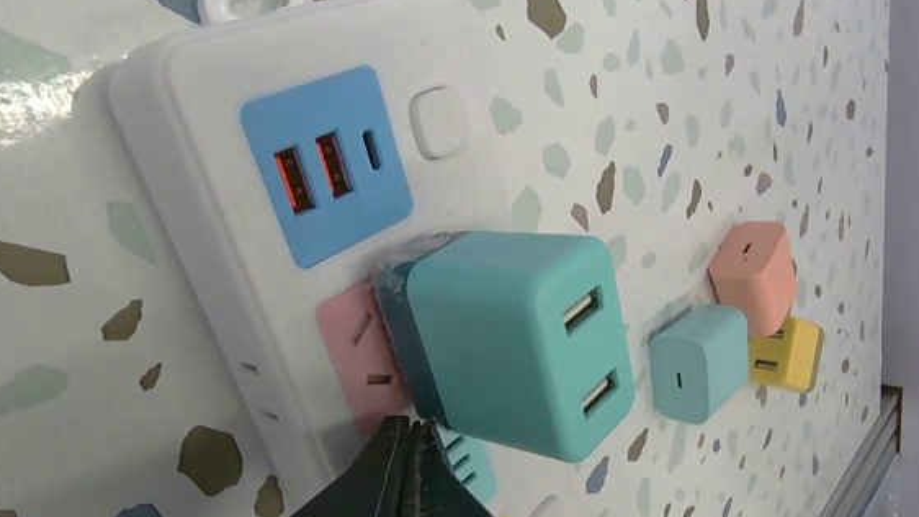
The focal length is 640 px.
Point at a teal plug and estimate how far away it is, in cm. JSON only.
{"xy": [519, 346], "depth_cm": 11.3}
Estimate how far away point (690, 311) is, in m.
0.303
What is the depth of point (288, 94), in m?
0.122
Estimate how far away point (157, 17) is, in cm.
13.4
